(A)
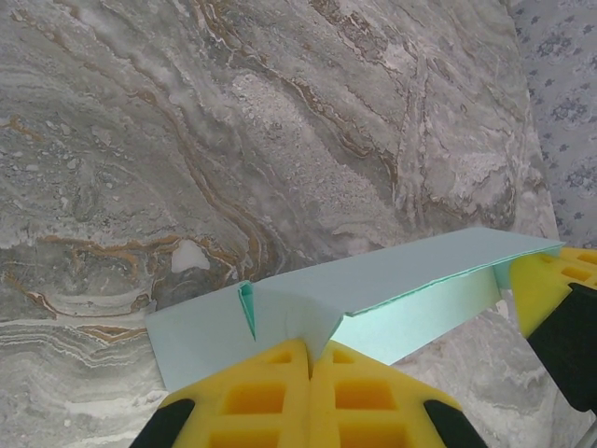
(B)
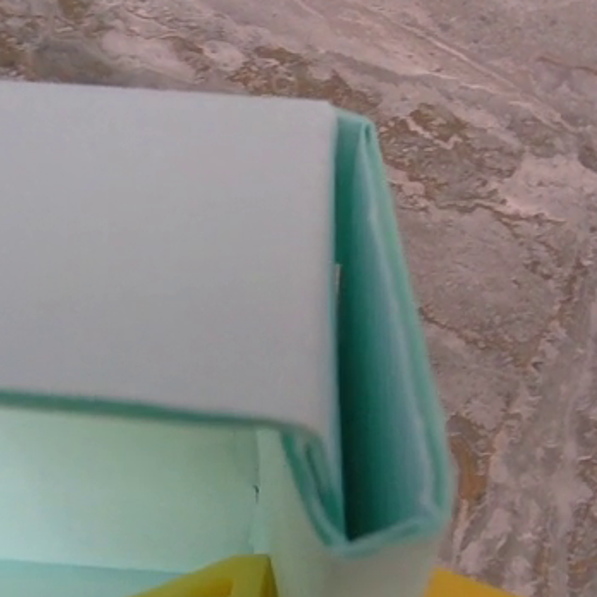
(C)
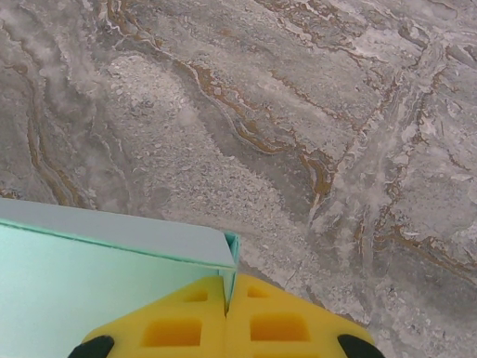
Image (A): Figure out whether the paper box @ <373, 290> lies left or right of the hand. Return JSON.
{"answer": "right"}
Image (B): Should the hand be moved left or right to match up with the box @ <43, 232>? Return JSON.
{"answer": "left"}
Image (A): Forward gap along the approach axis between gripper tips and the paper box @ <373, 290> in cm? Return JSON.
{"answer_cm": 1.3}
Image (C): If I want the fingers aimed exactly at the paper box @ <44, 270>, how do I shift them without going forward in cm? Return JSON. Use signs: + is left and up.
{"left_cm": 4.8, "up_cm": 0.4}
